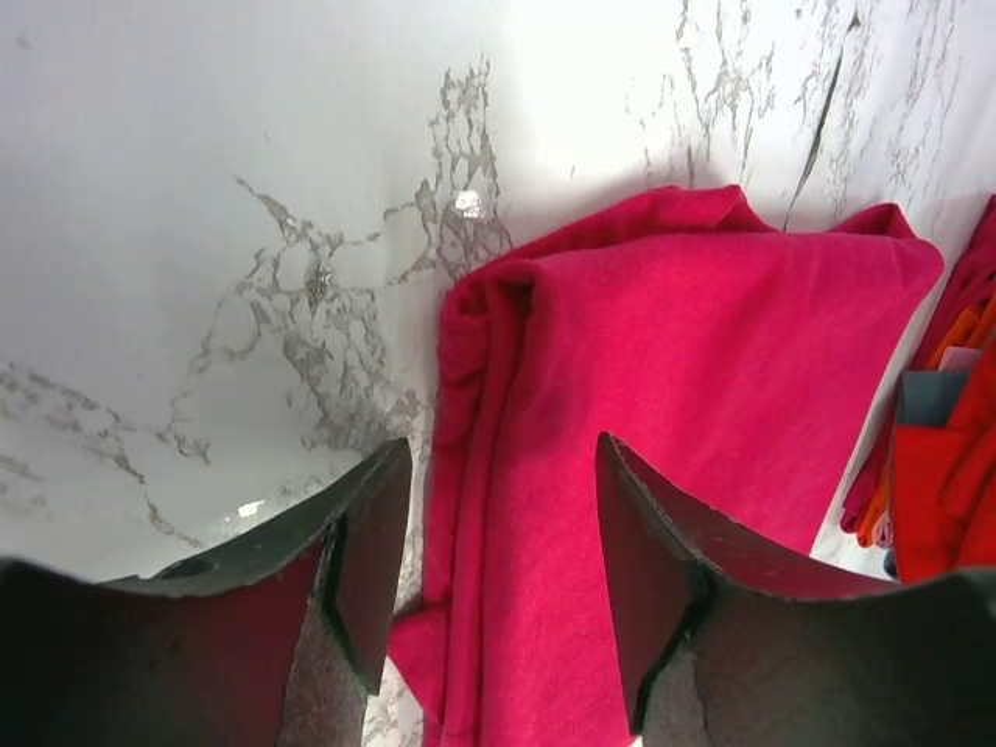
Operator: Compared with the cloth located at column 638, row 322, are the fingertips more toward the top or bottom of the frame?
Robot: bottom
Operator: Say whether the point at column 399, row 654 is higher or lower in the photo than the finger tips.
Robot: lower
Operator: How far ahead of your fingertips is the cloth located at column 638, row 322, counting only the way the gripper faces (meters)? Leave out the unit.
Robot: 0.032
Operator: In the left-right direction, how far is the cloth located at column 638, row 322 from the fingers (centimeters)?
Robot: right 3.6
